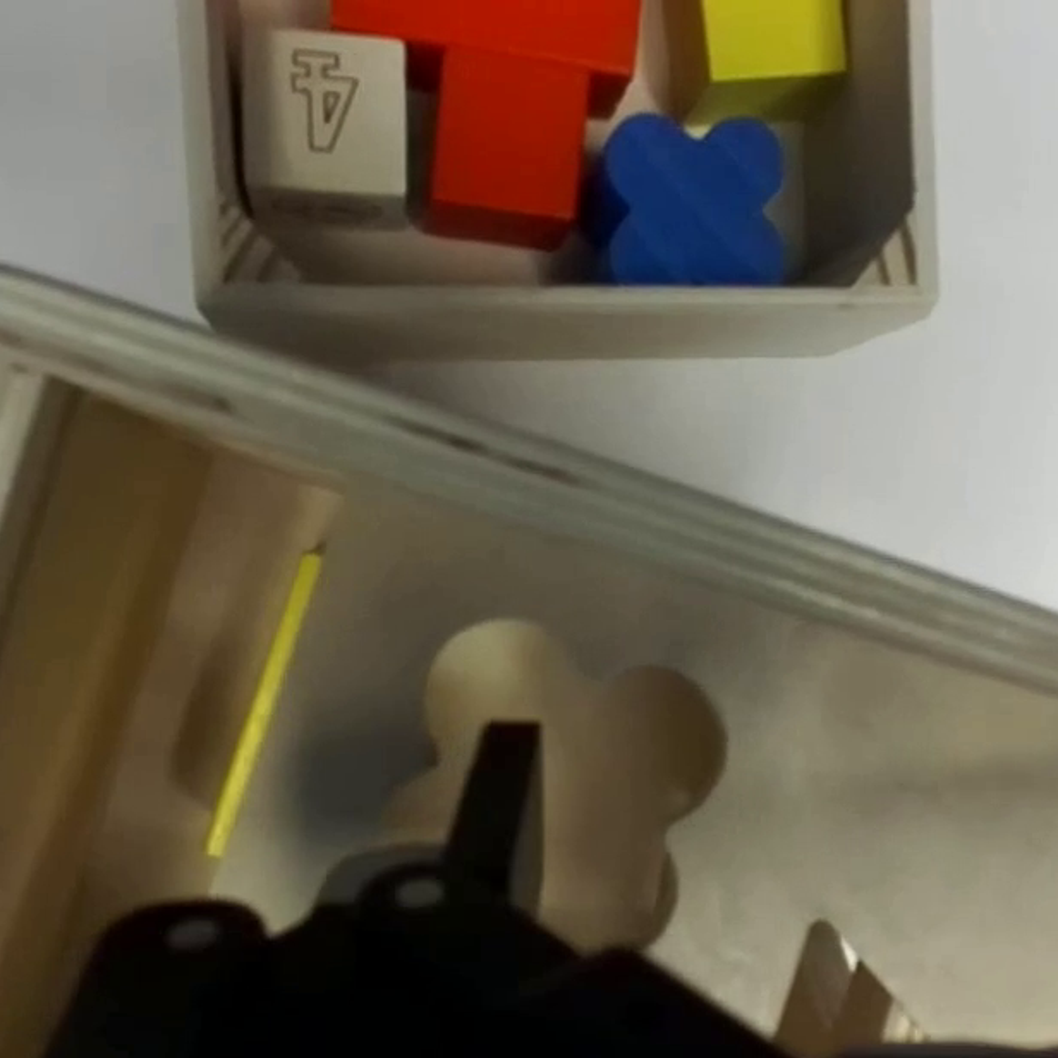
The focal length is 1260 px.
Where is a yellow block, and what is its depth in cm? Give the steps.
Pixel: (732, 54)
Edges: (674, 62), (847, 62)
Size in pixels = 847 - 674 = 173 px
True size ≈ 3.6 cm
Distance from the camera = focal length × true size / size in pixels = 1260 × 3.6 / 173 = 26.2 cm
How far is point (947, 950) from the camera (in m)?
0.169
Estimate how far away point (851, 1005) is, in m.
0.170
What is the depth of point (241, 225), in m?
0.208
